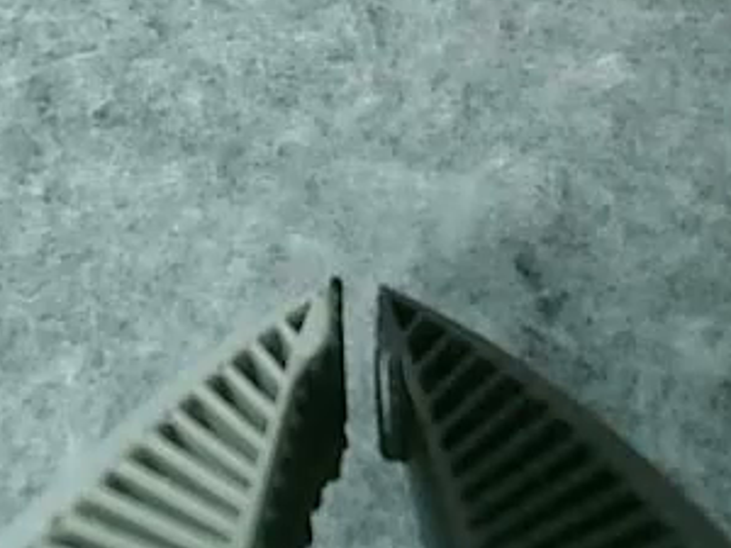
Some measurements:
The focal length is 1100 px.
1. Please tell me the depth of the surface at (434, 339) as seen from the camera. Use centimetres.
12.9
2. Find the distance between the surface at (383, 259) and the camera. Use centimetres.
15.1
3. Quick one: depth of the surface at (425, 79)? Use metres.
0.155
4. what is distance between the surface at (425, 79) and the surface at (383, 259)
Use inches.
1.1
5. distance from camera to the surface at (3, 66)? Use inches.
6.4
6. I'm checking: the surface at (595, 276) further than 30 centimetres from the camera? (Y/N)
N
